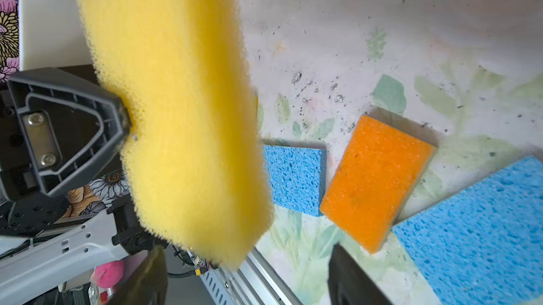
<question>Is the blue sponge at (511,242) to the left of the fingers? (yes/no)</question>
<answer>no</answer>
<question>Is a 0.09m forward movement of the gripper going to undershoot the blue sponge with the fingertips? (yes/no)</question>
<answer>no</answer>
